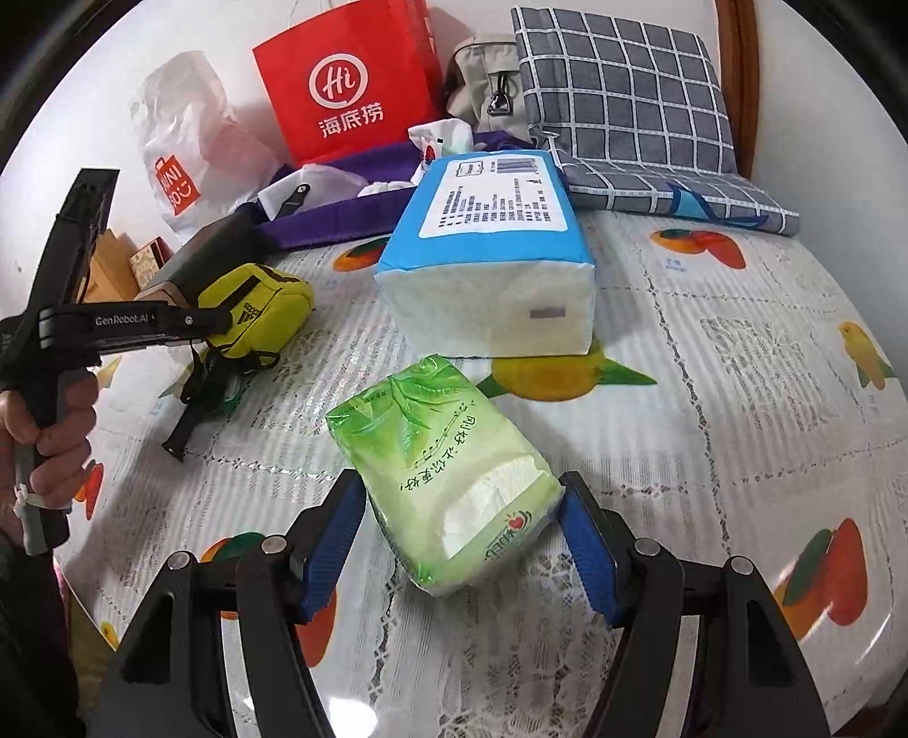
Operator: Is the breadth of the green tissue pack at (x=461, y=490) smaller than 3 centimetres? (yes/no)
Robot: no
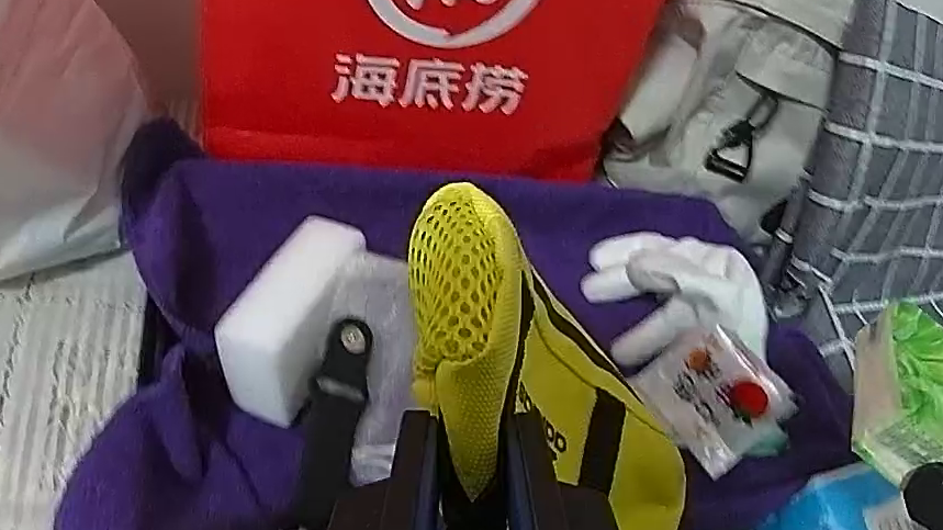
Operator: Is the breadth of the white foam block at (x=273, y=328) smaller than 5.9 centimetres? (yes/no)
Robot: yes
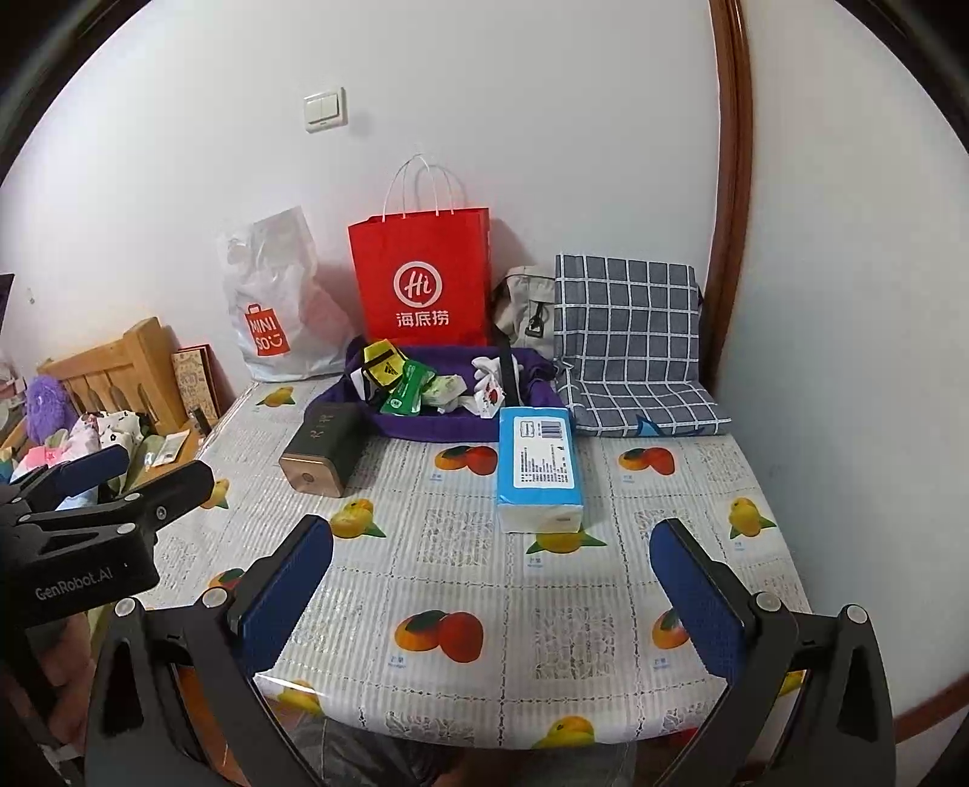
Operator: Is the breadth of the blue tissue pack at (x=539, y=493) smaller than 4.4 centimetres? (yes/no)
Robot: no
